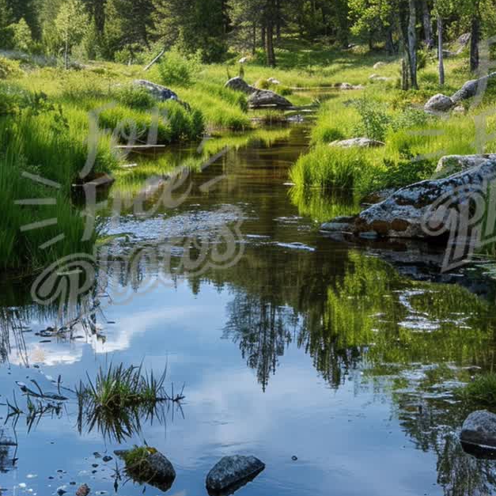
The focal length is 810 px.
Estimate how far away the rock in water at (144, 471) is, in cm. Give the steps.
Edges: (121, 458), (175, 474)
True size ≈ 30.5 cm
Size in pixels = √((175 − 121)² + (474 − 458)²) = 56 px
Depth = focal length × true size ÷ size in pixels = 810 × 30.5 ÷ 56 = 441.2 cm
